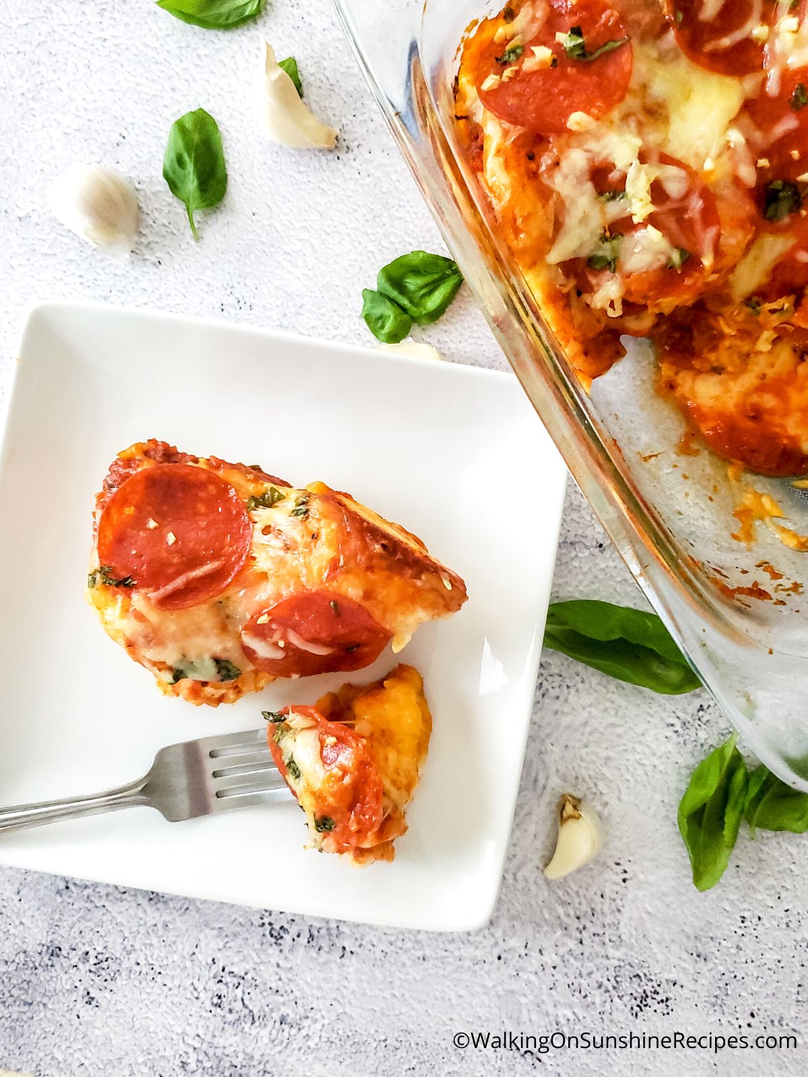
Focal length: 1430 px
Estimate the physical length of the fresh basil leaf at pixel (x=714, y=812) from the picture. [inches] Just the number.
2.0

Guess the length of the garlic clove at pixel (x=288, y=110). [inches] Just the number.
1.5

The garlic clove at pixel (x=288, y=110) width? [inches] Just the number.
0.6

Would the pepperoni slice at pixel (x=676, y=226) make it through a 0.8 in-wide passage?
No

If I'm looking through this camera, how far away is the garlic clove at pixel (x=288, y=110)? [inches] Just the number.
18.6

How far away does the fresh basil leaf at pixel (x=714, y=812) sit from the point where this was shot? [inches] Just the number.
18.8

